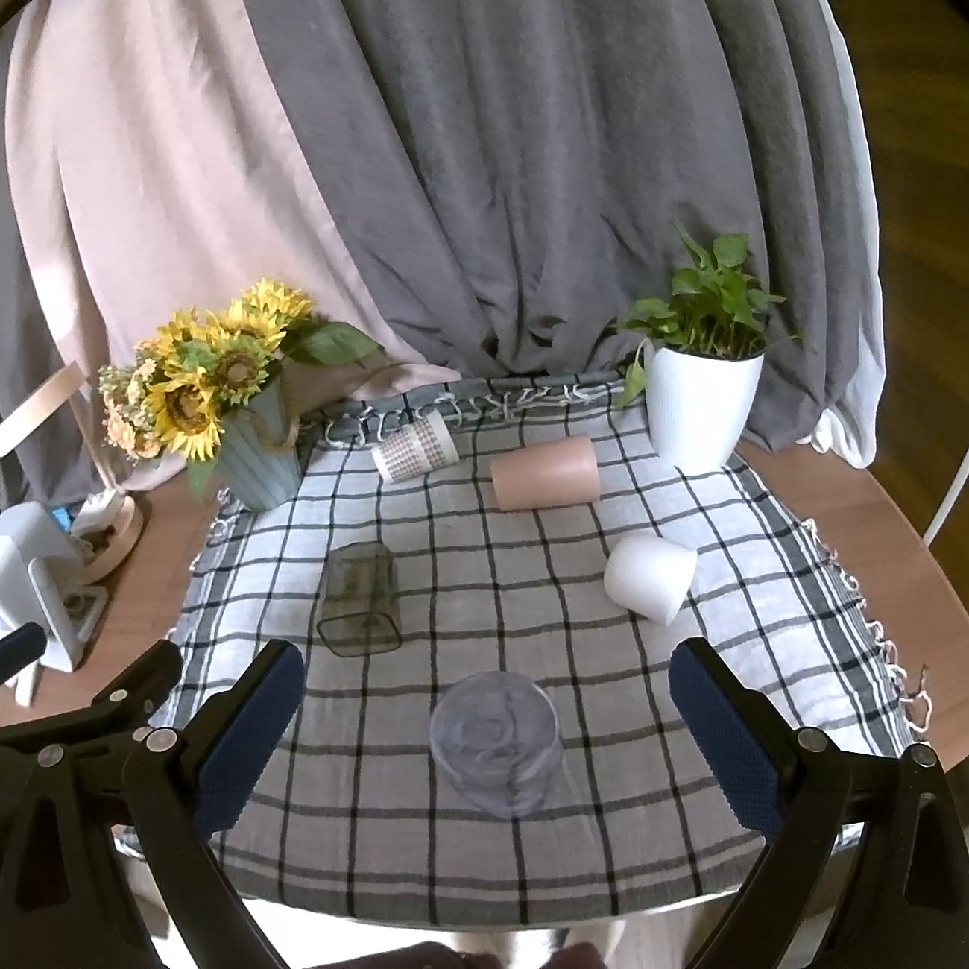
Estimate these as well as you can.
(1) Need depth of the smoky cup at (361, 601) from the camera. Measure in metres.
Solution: Roughly 0.356 metres.
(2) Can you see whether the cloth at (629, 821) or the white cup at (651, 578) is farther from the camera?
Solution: The white cup.
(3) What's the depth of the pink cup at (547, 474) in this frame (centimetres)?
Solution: Roughly 46.0 centimetres.
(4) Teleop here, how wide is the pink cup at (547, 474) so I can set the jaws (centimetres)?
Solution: Roughly 6.7 centimetres.
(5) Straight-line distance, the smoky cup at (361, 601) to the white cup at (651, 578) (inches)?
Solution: Roughly 9.1 inches.
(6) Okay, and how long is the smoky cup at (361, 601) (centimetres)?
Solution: Roughly 10.2 centimetres.
